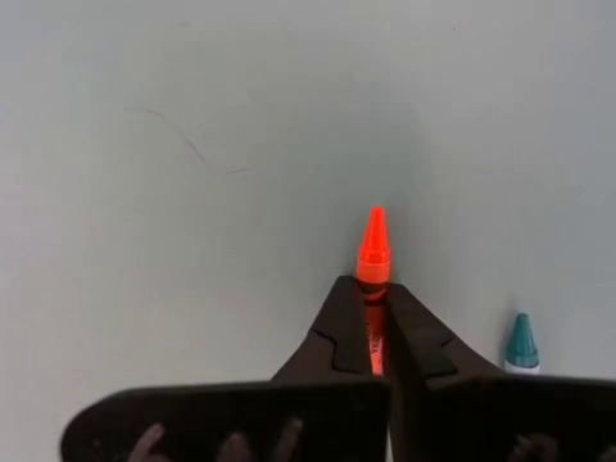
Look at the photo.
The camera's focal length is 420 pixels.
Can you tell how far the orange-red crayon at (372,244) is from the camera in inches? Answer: 4.0
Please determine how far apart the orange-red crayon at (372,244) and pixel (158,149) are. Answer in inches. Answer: 2.2
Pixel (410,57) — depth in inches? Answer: 3.6
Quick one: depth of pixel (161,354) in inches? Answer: 4.5
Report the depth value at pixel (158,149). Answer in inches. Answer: 4.0
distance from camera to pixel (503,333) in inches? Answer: 4.2
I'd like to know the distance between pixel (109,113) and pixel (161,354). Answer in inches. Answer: 2.5
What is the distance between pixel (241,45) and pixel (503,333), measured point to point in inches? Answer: 3.7
